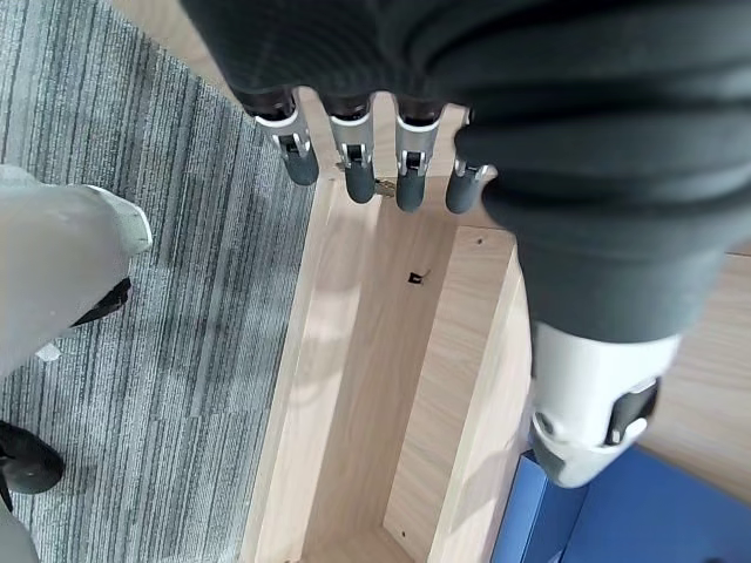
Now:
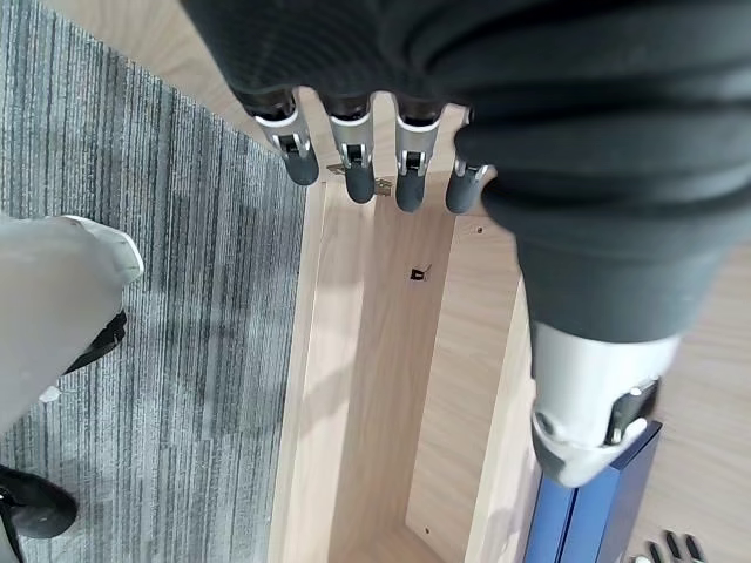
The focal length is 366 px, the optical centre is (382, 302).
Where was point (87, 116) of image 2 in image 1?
[116, 95]
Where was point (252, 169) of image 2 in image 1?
[266, 161]
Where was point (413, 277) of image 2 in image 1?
[411, 280]
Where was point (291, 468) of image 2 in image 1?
[274, 454]
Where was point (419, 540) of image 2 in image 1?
[394, 542]
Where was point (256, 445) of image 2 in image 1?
[242, 428]
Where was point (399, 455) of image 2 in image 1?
[382, 455]
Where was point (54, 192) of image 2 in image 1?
[77, 163]
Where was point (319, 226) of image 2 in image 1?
[324, 221]
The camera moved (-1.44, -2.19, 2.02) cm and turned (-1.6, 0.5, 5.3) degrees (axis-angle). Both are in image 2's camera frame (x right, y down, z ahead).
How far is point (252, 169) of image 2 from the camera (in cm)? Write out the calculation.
Same point in image 1: (266, 161)
Lens distortion: small
With the camera's turn undone = (266, 161) rotated by (1.6, -0.5, -5.3) degrees = (248, 160)
Parallax in y = 160 - 169 = -9 px, too small to triangulate
Depth ≈ 58.0 cm
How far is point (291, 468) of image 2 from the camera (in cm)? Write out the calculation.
Same point in image 1: (274, 454)
Lens distortion: small
With the camera's turn undone = (274, 454) rotated by (1.6, -0.5, -5.3) degrees = (286, 452)
Parallax in y = 452 - 468 = -16 px
Pixels from centre = 452 - 302 = 150 px
Depth = (focal length × move down - pixels from centre × move ahead) / parallax = (366 × (-2.19) - 150 × 2.02) / (-16) = (-801.54 - 303) / (-16) = -1104.54 / (-16) = 69.0 cm
